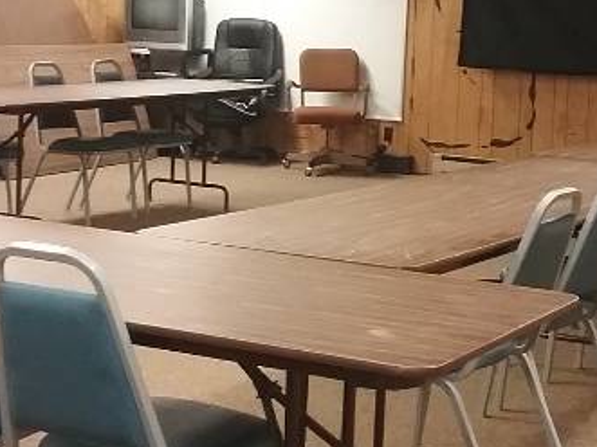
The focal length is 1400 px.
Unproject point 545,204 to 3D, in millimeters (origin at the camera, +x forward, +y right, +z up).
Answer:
(3318, 589, 45)

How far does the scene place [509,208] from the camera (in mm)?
4131

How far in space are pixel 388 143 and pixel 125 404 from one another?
25.9 ft

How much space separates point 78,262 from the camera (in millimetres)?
2200

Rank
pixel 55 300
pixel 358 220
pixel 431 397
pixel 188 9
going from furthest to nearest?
pixel 188 9, pixel 431 397, pixel 358 220, pixel 55 300

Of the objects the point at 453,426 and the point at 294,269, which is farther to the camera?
the point at 453,426

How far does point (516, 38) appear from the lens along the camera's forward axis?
9.44m

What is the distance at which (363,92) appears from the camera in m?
10.2

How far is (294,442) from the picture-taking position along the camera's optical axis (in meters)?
2.53

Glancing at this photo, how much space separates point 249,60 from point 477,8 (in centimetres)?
173

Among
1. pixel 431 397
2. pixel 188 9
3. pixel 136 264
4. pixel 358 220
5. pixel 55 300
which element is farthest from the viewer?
pixel 188 9

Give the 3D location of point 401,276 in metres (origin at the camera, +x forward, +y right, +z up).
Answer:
(2.96, 0.22, -0.11)

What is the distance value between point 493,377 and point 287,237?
1.26 m

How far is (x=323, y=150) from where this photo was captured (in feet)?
33.8

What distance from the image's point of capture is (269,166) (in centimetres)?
1021

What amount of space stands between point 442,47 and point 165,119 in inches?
82.1

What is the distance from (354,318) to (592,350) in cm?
278

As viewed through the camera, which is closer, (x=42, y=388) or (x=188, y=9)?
(x=42, y=388)

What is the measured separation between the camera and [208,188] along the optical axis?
869cm

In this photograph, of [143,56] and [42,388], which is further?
[143,56]

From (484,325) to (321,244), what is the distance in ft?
3.09

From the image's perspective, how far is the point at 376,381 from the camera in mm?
2260

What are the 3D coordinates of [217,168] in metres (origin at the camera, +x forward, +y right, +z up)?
(10.04, -0.58, 0.39)
